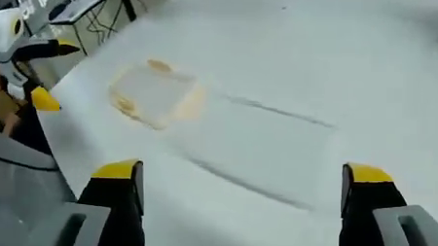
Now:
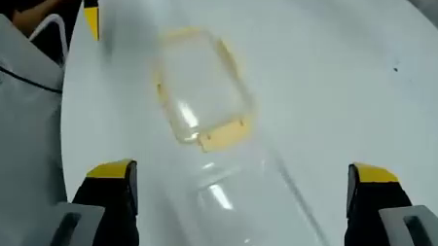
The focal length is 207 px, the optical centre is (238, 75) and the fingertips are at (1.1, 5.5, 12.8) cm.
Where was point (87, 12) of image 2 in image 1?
[37, 93]
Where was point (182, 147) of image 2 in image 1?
[162, 131]
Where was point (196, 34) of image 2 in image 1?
[131, 70]
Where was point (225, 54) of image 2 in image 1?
[157, 65]
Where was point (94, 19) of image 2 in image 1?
[48, 97]
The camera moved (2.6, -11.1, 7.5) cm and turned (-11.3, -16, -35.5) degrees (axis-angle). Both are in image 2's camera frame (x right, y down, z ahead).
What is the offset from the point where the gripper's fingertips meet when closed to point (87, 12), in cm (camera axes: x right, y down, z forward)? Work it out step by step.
Match in image 1: (37, 93)
Lens distortion: too large to triangulate
Estimated depth ≈ 21.2 cm
Right of the camera ≈ -20.3 cm
Down from the camera ≈ -8.5 cm
From the fingertips = (right, down, depth) - fingertips = (-20.3, -8.5, 21.2) - (1.1, 5.5, 12.8) = (-21.4, -14.0, 8.4) cm
If I closed now, would that point be between the fingertips? no
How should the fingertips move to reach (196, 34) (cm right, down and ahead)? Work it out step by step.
Match in image 1: (131, 70)
Lens distortion: too large to triangulate
Estimated depth ≈ 34.1 cm
Right of the camera ≈ -7.2 cm
Down from the camera ≈ -7.0 cm
From the fingertips = (right, down, depth) - fingertips = (-7.2, -7.0, 34.1) - (1.1, 5.5, 12.8) = (-8.3, -12.5, 21.3) cm
If I closed now, would that point be between the fingertips? no
